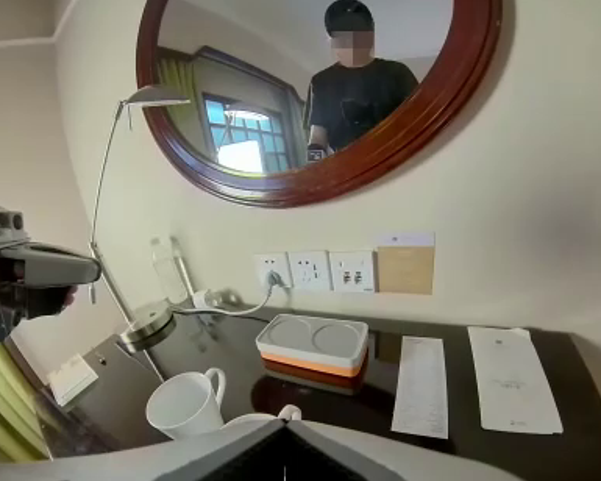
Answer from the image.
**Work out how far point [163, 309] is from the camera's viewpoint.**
Approx. 591 mm

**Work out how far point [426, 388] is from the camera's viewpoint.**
Approx. 264 mm

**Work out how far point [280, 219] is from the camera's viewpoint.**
Approx. 506 mm

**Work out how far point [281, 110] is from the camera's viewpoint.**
Approx. 432 mm

